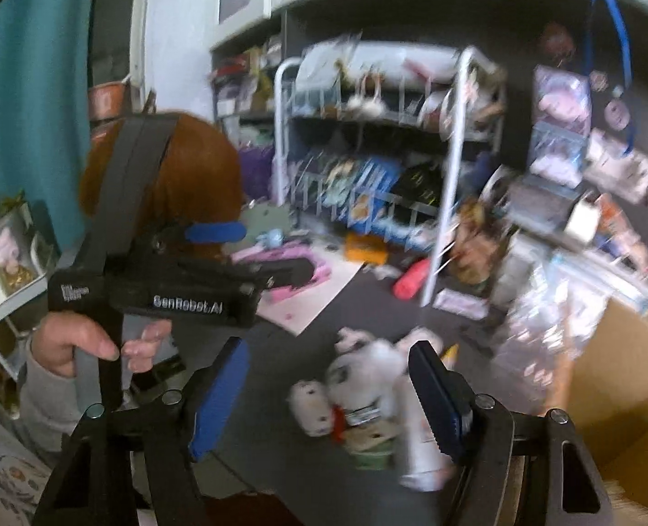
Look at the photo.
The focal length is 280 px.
depth of point 199,45
(in inches) Digits only.
25.4
Could you estimate how far point 188,268 is from the camera in inches? Digits only.
5.4
Determine the distance from point 199,45 to point 241,236. (in inches) Digits only.
33.4
